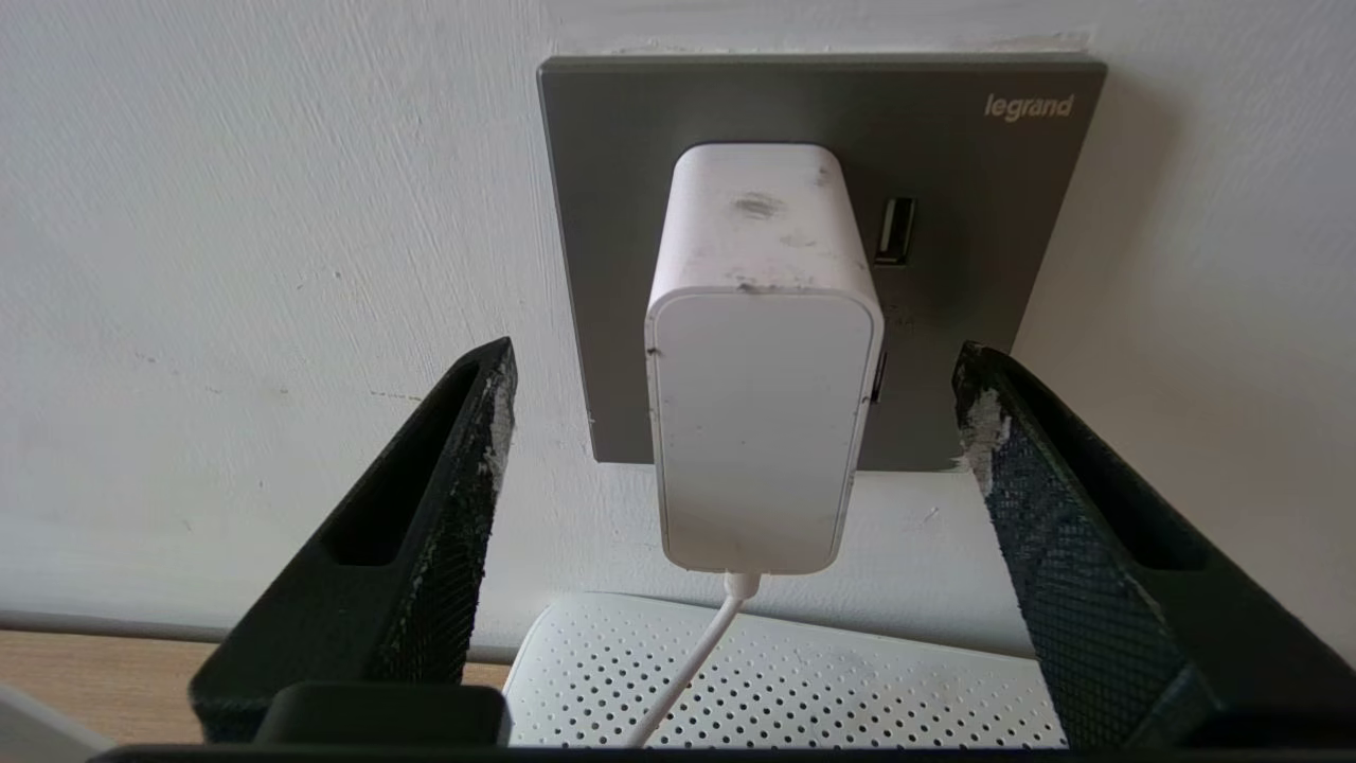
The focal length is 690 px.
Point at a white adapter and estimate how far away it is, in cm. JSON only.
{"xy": [762, 424], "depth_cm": 9.1}
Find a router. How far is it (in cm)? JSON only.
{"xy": [849, 688], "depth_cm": 20.4}
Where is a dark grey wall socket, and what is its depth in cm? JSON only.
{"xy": [614, 212], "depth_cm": 11.6}
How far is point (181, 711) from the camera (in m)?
0.21
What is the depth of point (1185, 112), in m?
0.11
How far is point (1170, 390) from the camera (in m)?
0.14
